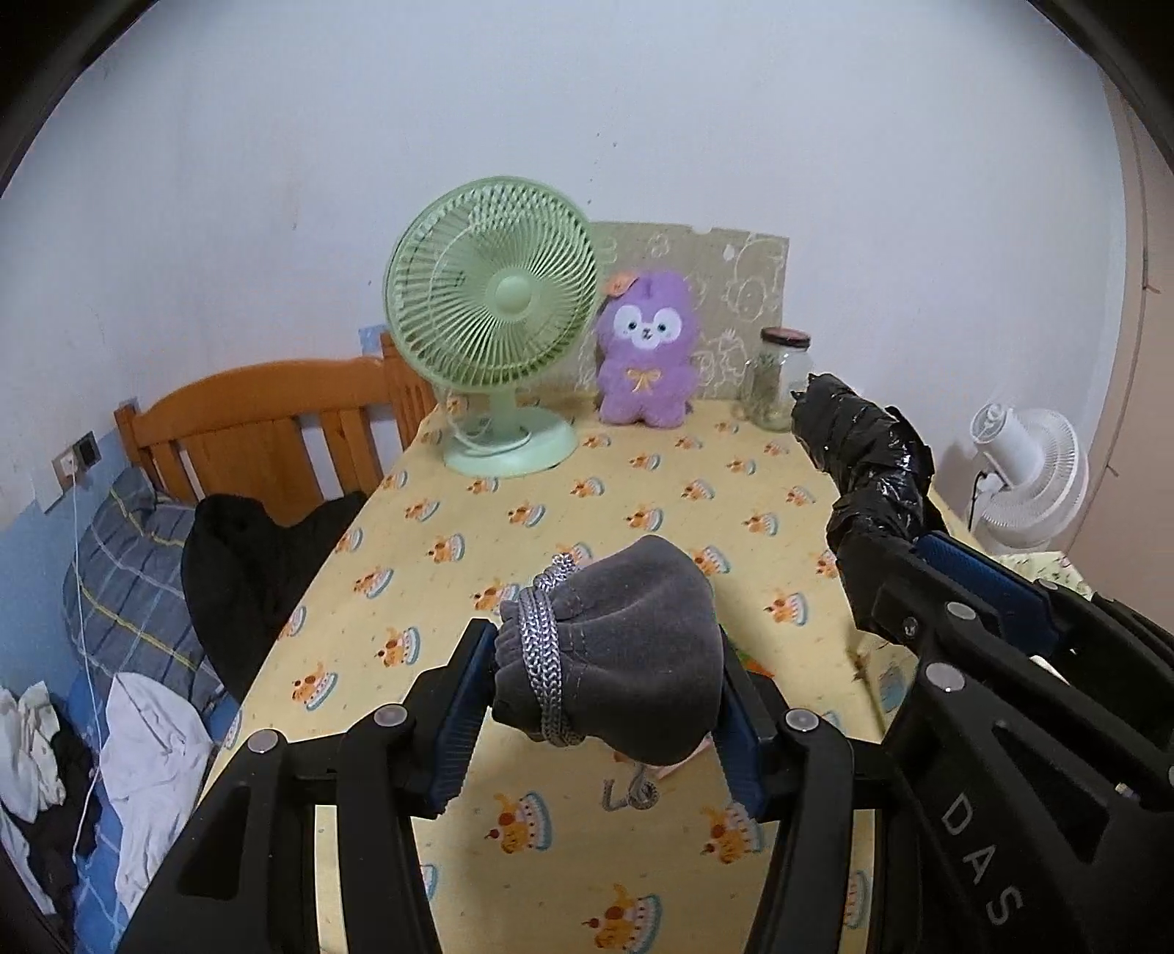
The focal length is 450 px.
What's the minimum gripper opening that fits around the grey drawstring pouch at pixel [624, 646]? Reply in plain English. The width of the grey drawstring pouch at pixel [624, 646] is 0.051 meters.
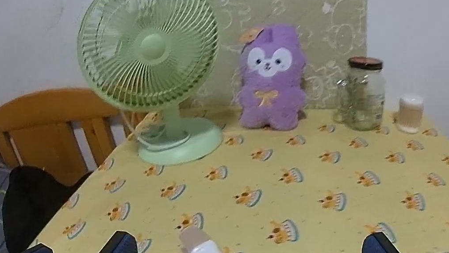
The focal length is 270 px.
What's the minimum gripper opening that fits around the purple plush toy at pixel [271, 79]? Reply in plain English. The width of the purple plush toy at pixel [271, 79] is 0.124 meters.
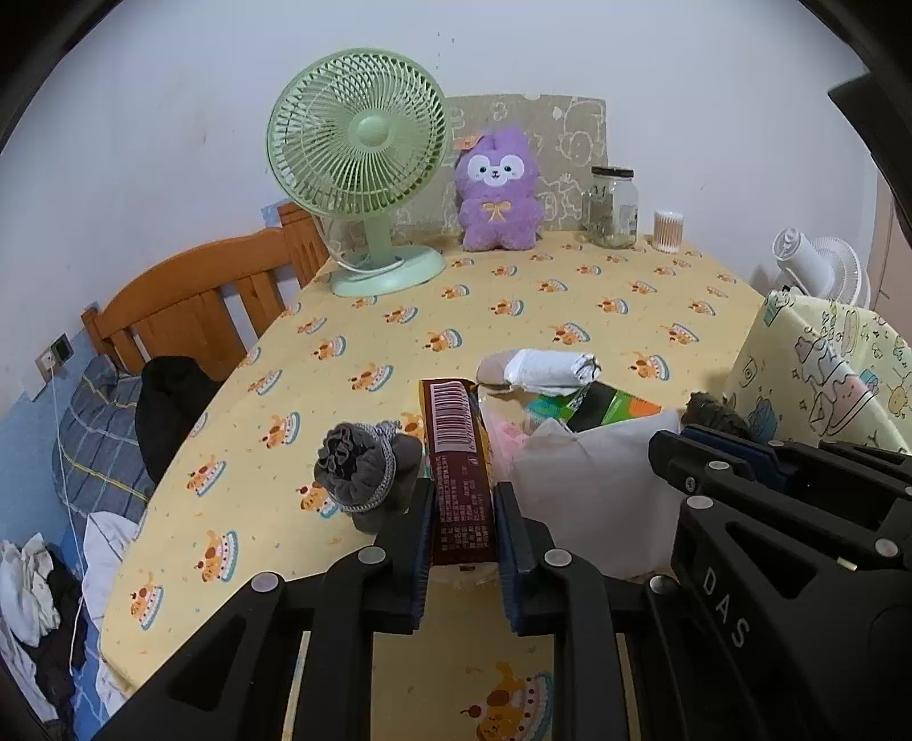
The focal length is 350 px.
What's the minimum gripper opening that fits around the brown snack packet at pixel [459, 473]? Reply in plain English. The width of the brown snack packet at pixel [459, 473] is 0.018 meters.
